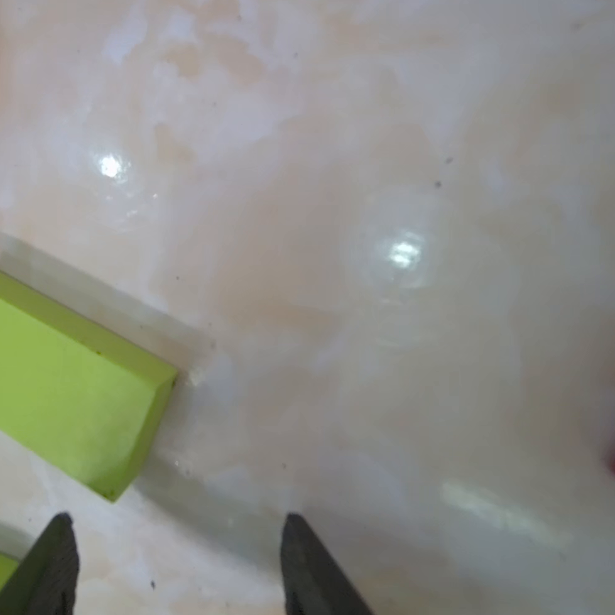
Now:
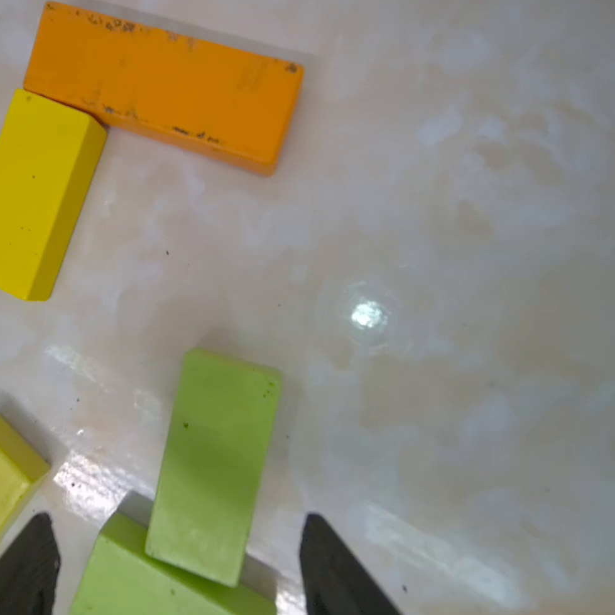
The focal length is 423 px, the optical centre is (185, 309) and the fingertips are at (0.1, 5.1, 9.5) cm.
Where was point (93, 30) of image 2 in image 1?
out of view
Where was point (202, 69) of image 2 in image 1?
out of view
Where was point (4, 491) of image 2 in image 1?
out of view
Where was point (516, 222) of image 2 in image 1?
[219, 142]
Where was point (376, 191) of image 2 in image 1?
[71, 130]
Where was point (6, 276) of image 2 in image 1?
out of view
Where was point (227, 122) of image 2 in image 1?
out of view
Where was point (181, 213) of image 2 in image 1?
out of view
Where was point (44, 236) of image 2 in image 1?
out of view
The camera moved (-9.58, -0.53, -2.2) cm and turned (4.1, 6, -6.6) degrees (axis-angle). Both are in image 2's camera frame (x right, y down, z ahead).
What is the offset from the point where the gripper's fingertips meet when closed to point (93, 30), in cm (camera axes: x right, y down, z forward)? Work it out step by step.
Same point in image 1: out of view, so can't triangulate
Depth ≈ 13.6 cm
Right of the camera ≈ -3.0 cm
Down from the camera ≈ -8.4 cm
Offset = (right, down, depth) - fingertips = (-3.0, -8.4, 13.6) - (0.1, 5.1, 9.5) = (-3.1, -13.5, 4.1) cm
Between the fingers? no
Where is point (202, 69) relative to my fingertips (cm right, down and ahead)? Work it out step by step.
Same point in image 1: out of view, so can't triangulate
Depth ≈ 12.8 cm
Right of the camera ≈ 0.5 cm
Down from the camera ≈ -6.8 cm
Offset = (right, down, depth) - fingertips = (0.5, -6.8, 12.8) - (0.1, 5.1, 9.5) = (0.4, -11.9, 3.3) cm
Between the fingers? no
